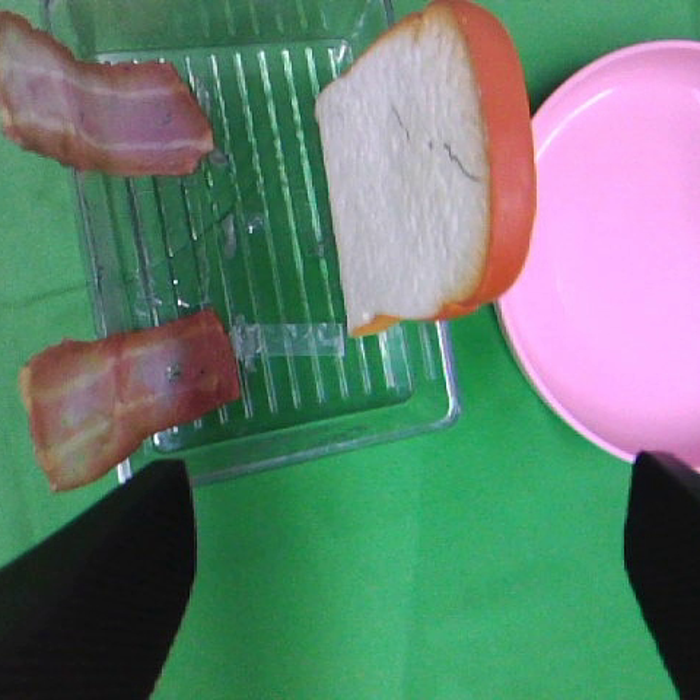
After rotating the image a quarter turn to the left, would the white bread slice at (426, 124) sit below or above the bacon at (124, 117)?
Answer: above
If the white bread slice at (426, 124) is pushed straight away from the bacon at (124, 117), which way does the white bread slice at (426, 124) slide in the image, left or right?
Answer: right
Which edge of the photo, right or left, is the plate at (681, 314) farther from?
Answer: left
